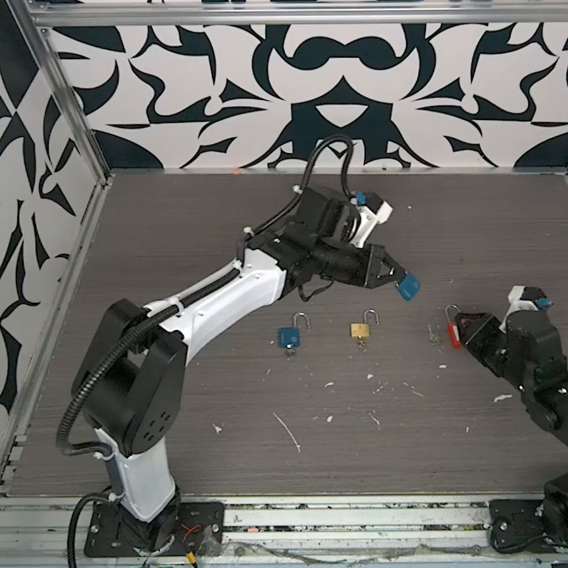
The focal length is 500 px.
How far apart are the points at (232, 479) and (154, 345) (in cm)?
45.5
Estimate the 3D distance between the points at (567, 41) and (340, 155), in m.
0.550
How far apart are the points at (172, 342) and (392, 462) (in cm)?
52.2
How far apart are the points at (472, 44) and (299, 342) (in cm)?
69.4
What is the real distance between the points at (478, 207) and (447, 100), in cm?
27.0
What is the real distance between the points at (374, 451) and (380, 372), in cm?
13.9
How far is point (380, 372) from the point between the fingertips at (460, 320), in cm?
17.6
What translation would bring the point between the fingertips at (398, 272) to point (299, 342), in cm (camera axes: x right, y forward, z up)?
-16.7, 12.3, -14.3
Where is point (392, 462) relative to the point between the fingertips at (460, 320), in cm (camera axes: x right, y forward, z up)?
-12.8, -5.6, -22.3
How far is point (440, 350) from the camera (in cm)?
94.6
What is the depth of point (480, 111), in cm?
116.5
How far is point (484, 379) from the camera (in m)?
0.913
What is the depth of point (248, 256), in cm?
62.4
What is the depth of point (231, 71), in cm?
108.1
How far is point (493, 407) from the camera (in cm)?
88.2
